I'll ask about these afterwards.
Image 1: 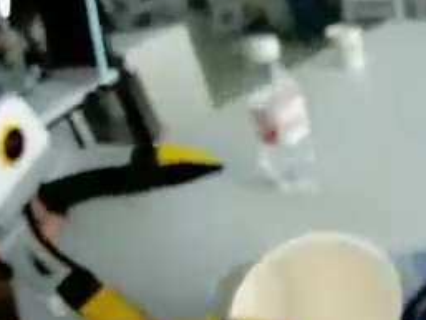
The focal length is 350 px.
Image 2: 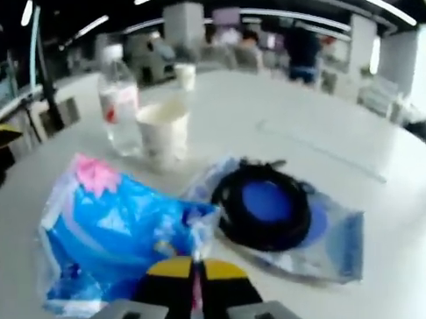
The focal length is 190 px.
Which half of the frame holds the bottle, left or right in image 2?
left
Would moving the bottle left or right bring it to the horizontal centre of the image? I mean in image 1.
left
